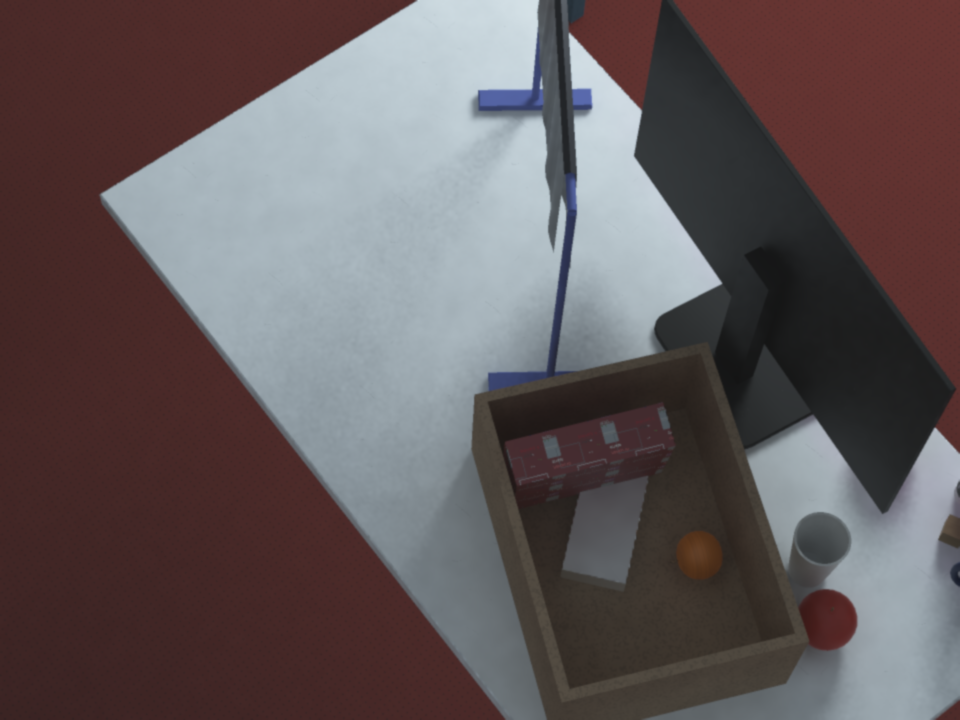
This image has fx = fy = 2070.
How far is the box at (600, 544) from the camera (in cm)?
274.6
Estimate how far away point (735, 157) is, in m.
2.462
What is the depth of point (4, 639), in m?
3.350
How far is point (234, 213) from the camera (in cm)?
283.1
